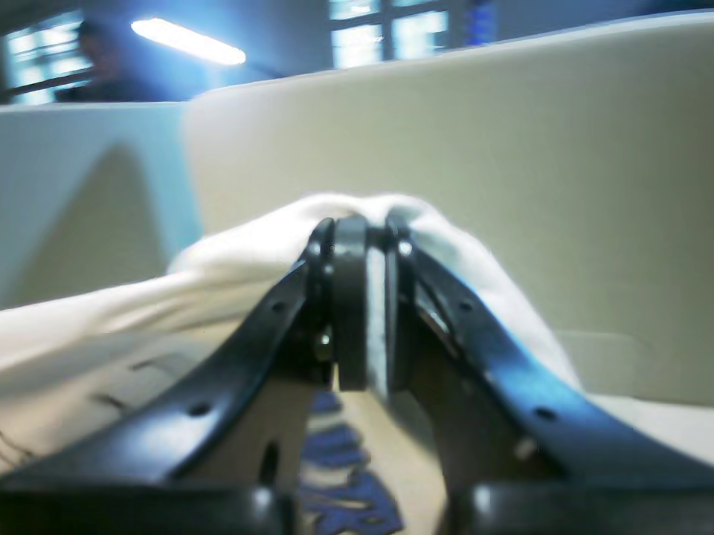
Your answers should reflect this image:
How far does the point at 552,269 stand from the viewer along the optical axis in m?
0.466

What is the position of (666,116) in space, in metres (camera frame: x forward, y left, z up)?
(0.361, -0.294, 0.144)

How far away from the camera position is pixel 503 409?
2.26 inches

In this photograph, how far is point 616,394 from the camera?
0.500m

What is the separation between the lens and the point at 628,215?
0.411 metres

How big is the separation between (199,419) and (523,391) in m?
0.047

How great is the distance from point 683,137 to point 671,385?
30.3 centimetres

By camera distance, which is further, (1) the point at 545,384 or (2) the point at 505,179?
(2) the point at 505,179

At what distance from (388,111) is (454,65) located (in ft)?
0.283

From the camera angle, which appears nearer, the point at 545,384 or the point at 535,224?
the point at 545,384

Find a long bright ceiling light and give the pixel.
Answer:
(187, 43)

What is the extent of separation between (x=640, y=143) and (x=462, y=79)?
190 millimetres

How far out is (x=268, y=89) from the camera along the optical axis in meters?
0.514

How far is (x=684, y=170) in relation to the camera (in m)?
0.374

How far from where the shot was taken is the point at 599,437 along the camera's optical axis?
5.1cm

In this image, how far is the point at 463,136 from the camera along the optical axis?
442 mm

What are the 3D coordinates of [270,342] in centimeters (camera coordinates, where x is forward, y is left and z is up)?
(7.5, 1.5, -1.4)
